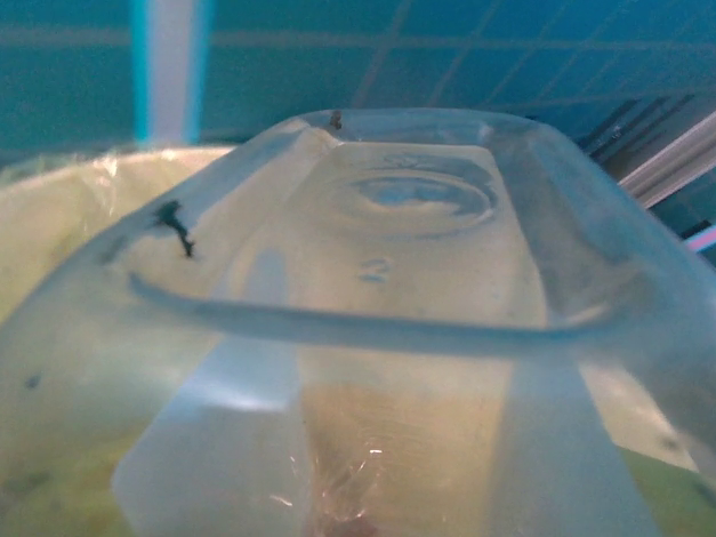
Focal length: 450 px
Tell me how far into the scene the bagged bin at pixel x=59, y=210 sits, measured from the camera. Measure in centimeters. 12.0 centimeters
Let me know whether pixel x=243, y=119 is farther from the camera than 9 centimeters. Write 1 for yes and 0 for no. 1
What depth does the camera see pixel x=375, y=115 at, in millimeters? 176 millimeters
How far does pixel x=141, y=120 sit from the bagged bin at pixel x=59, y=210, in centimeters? 3.3 centimeters
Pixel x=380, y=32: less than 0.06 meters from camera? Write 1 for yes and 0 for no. 0
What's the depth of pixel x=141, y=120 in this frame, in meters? 0.122 meters
